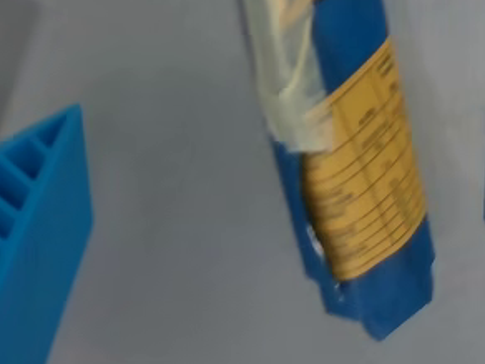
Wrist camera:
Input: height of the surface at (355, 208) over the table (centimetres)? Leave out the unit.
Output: 3.4
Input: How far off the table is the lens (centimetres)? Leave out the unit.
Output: 25.2
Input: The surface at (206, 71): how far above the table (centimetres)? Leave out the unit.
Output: 0.0
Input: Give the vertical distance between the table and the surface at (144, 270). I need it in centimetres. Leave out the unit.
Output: 0.0
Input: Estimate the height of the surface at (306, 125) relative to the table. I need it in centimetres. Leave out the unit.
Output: 3.7
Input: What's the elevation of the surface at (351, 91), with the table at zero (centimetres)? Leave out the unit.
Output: 2.8
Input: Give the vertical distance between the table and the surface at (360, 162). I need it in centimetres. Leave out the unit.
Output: 3.2
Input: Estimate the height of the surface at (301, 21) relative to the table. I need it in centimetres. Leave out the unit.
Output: 3.2
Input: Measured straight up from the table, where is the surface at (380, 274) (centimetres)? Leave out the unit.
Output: 3.4
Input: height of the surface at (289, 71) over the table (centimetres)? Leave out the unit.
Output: 3.6
